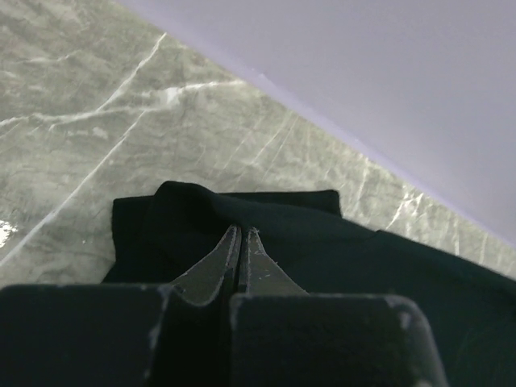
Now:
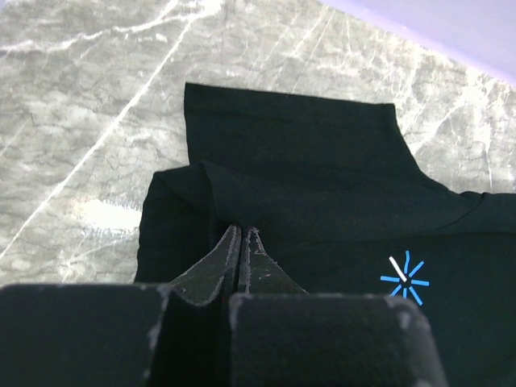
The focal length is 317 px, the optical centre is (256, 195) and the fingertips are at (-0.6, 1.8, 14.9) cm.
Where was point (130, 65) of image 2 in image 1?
[51, 167]
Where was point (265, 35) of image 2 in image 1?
[226, 139]
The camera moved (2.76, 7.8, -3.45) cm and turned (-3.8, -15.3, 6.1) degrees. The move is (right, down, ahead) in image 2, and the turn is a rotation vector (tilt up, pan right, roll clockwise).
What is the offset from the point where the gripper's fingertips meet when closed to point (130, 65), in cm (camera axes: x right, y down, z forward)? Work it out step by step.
Same point in image 1: (51, 167)
Lens distortion: small
Without the rotation = (51, 167) rotated by (3.8, 15.3, -6.1) degrees = (152, 166)
Disparity in y = 166 - 65 = 101 px
Pixels from centre = 166 - 195 = -29 px
Depth = (focal length * move down - pixels from centre * move ahead) / disparity = (317 * 7.8 - (-29) * (-3.45)) / 101 = (2472.6 - 100.05) / 101 = 2372.55 / 101 = 23.5 cm
Right of the camera: about -9.5 cm
Down from the camera: about -9.7 cm
Offset = (right, down, depth) - fingertips = (-9.5, -9.7, 23.5) - (-0.6, 1.8, 14.9) = (-8.9, -11.5, 8.6) cm
Is that point where the fingertips would close? no
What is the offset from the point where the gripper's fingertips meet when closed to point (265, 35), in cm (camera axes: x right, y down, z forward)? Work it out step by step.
Same point in image 1: (226, 139)
Lens distortion: small
Without the rotation = (226, 139) rotated by (3.8, 15.3, -6.1) degrees = (304, 115)
Disparity in y = 115 - 35 = 80 px
Pixels from centre = 115 - 195 = -80 px
Depth = (focal length * move down - pixels from centre * move ahead) / disparity = (317 * 7.8 - (-80) * (-3.45)) / 80 = (2472.6 - 276) / 80 = 2196.6 / 80 = 27.5 cm
Right of the camera = (x - centre x) * depth / focal length = (265 - 256) * 27.5 / 317 = 0.8 cm
Down from the camera = (y - centre y) * depth / focal length = (35 - 195) * 27.5 / 317 = -13.9 cm
Offset = (right, down, depth) - fingertips = (0.8, -13.9, 27.5) - (-0.6, 1.8, 14.9) = (1.4, -15.7, 12.6) cm
Is that point where the fingertips would close? no
